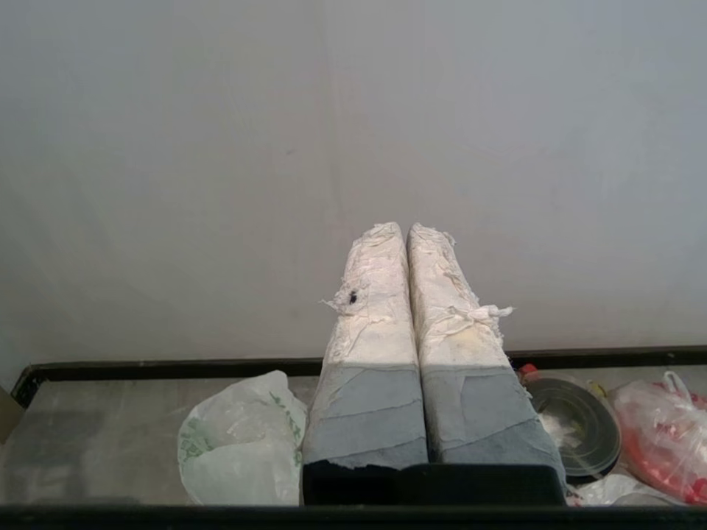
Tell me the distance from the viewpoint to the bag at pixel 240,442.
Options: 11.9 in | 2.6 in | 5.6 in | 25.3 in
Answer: 25.3 in
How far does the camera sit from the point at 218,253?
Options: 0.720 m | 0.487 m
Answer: 0.720 m
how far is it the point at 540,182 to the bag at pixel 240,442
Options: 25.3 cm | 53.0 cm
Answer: 53.0 cm
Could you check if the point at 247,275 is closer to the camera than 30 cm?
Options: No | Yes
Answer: No
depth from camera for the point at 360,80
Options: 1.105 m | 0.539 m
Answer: 0.539 m
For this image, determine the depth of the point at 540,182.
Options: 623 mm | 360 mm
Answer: 623 mm
